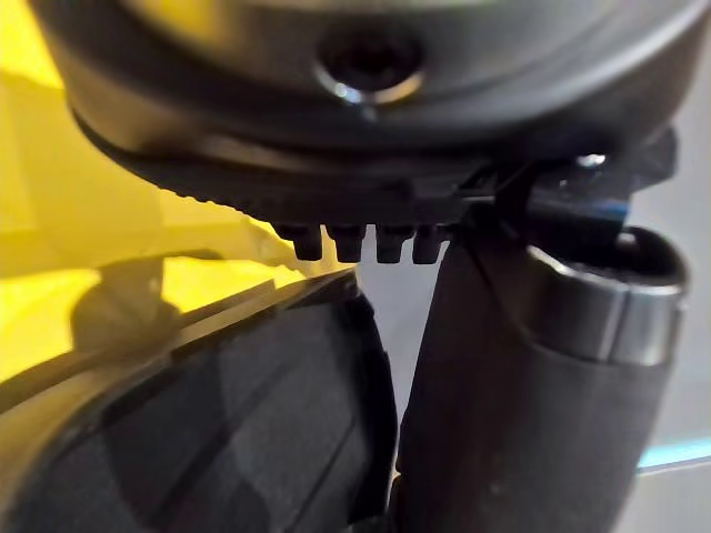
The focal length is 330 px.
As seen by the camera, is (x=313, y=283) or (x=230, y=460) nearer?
(x=230, y=460)

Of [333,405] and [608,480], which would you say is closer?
[608,480]

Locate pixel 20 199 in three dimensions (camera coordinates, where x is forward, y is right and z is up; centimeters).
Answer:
(8.6, -9.2, 2.3)

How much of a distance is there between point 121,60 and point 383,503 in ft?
0.480

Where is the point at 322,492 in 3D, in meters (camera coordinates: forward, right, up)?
(0.110, -0.016, -0.069)

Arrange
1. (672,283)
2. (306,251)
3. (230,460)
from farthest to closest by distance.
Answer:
(306,251), (230,460), (672,283)

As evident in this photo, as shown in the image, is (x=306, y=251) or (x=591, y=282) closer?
(x=591, y=282)

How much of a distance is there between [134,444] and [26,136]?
0.087m

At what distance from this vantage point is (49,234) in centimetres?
9.2

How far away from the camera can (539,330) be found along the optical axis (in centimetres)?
5.0

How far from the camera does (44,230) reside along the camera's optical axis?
91 millimetres

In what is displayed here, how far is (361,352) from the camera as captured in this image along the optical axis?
0.148 metres

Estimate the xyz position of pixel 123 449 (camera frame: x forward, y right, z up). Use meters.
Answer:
(0.069, -0.051, -0.034)

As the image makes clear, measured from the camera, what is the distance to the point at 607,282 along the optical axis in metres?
0.044

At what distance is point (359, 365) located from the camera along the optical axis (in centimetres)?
14.2

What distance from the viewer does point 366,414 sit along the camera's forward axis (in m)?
0.134

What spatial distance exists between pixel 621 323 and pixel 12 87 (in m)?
0.146

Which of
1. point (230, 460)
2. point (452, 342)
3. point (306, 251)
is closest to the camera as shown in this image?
point (452, 342)

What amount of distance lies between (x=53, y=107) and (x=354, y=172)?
0.104m

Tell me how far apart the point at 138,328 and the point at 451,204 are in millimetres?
110

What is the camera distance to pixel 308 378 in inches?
4.63

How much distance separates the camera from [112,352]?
10.4 centimetres

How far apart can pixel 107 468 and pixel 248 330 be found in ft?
0.155
